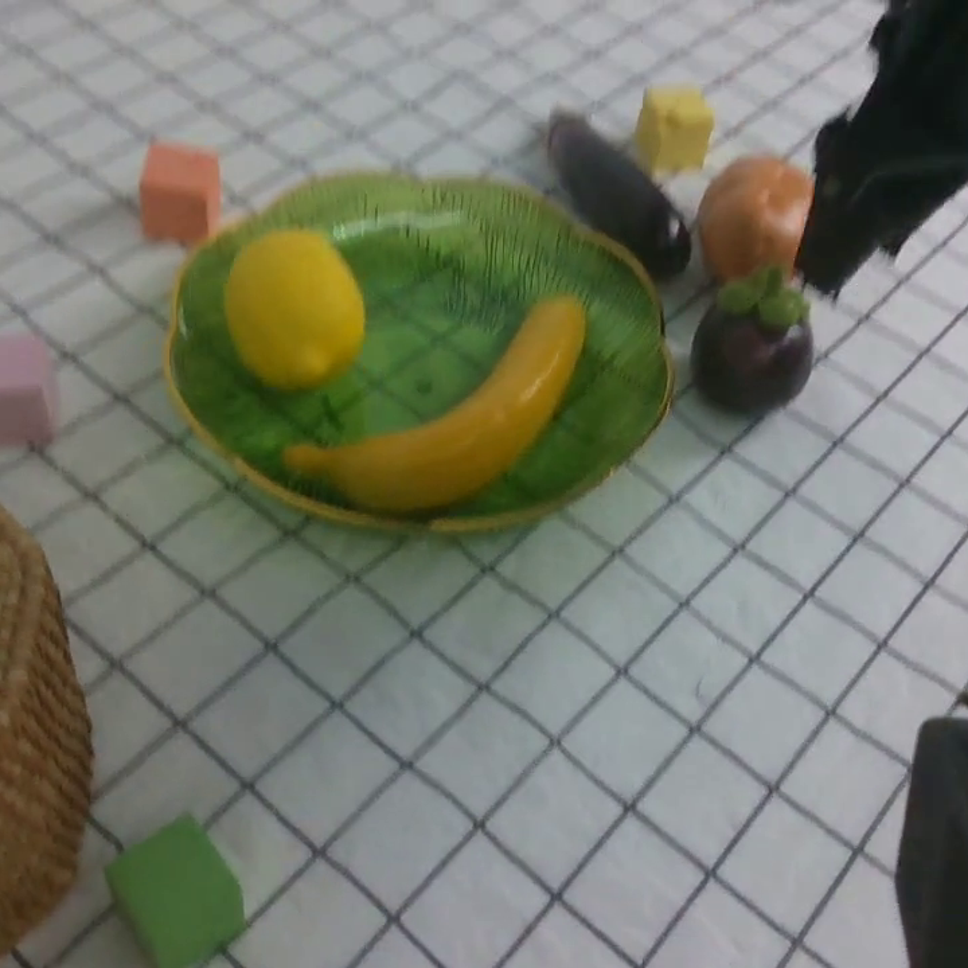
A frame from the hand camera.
[request] Which of the two gets the smaller horizontal pixel coordinate, the orange cube at <182, 170> or the banana? Return JSON.
[reply] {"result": "the orange cube"}
[request] If every pixel's x is replaced by image width minus x, does the lemon then sit to the left or right of the pink cube at <8, 360>? Return JSON.
[reply] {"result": "left"}
[request] Would pulling the banana toward the pink cube at <8, 360> mean dragging it to the right in the image? Return JSON.
[reply] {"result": "no"}
[request] Would rotating the camera to the left push the orange cube at <182, 170> further from the centre of view? Return JSON.
[reply] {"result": "no"}
[request] Sweeping your gaze down the frame from its upper edge, which would you notice first, the banana or the lemon? Return JSON.
[reply] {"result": "the lemon"}
